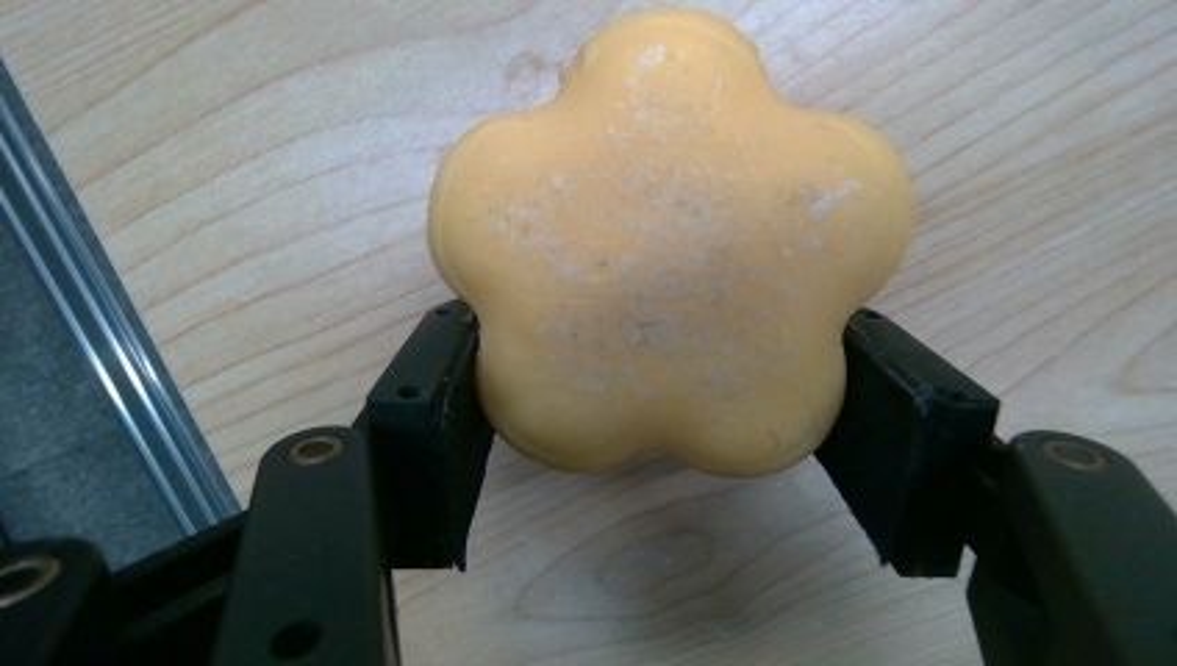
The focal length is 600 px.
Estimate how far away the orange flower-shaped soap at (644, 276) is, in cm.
7.4
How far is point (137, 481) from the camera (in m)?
0.902
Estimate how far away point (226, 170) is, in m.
0.119
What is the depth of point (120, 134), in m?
0.119
